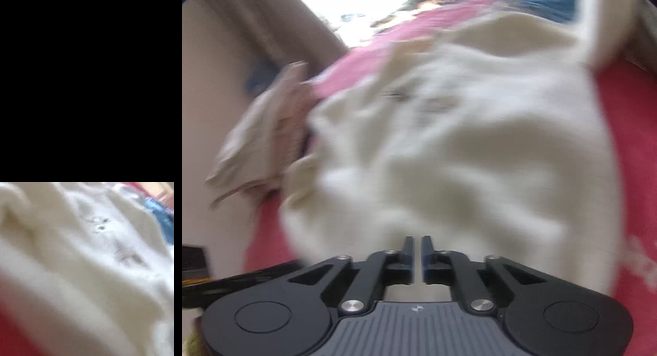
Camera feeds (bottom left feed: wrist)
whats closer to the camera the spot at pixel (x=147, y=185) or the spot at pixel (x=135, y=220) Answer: the spot at pixel (x=135, y=220)
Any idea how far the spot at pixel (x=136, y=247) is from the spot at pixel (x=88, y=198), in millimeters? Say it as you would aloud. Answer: one hundred thirty-seven millimetres
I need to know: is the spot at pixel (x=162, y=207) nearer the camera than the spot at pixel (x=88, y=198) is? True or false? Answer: false
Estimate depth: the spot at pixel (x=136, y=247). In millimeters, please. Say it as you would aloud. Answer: four hundred forty-nine millimetres
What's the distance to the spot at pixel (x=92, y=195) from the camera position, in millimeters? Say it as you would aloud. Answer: four hundred eighty-three millimetres
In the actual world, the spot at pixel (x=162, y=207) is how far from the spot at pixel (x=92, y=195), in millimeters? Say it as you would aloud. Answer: three hundred fifty-seven millimetres
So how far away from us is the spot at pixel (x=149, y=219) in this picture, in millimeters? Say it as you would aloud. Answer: five hundred fifty-three millimetres
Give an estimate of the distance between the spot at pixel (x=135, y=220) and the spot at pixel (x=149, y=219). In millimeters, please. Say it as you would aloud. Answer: forty-six millimetres
